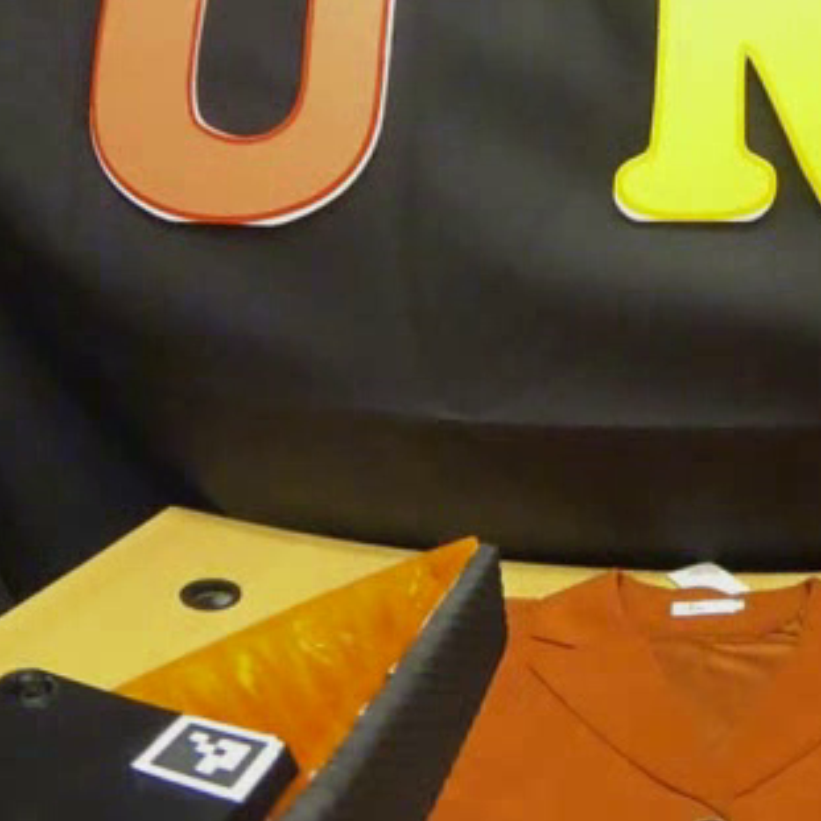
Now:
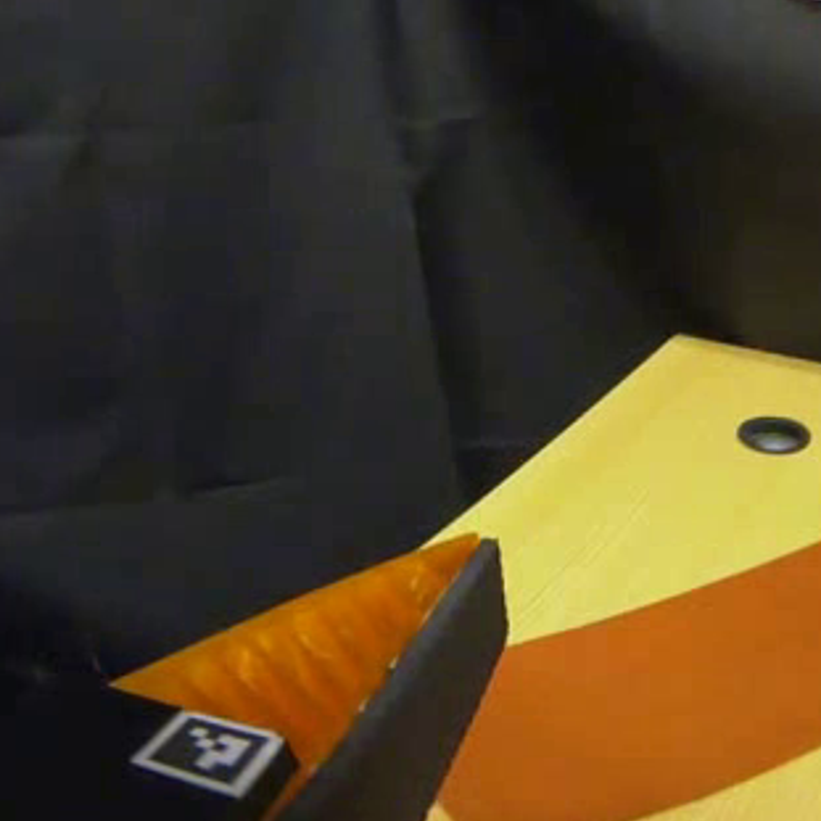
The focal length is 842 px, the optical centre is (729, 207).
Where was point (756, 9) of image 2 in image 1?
[132, 231]
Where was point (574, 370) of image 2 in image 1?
[85, 547]
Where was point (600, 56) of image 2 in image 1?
[35, 272]
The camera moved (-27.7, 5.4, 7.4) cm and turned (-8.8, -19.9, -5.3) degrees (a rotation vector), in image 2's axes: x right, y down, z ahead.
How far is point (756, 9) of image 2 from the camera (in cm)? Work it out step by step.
In image 1: (132, 231)
Lens distortion: too large to triangulate
Depth ≈ 60.2 cm
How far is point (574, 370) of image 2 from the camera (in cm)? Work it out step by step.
In image 1: (85, 547)
Lens distortion: too large to triangulate
Depth ≈ 75.4 cm
